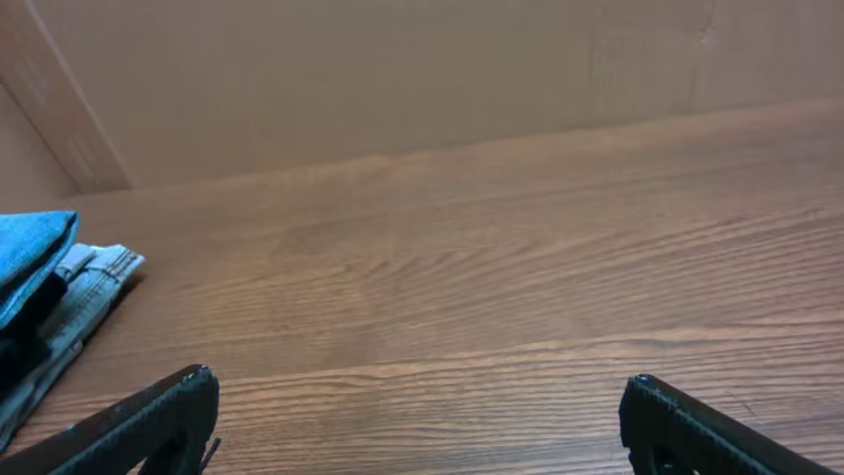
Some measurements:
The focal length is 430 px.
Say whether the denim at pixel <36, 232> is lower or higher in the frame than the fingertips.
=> higher
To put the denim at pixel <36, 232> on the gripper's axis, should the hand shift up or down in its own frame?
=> down
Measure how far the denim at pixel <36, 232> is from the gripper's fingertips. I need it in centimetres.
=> 37.5 cm
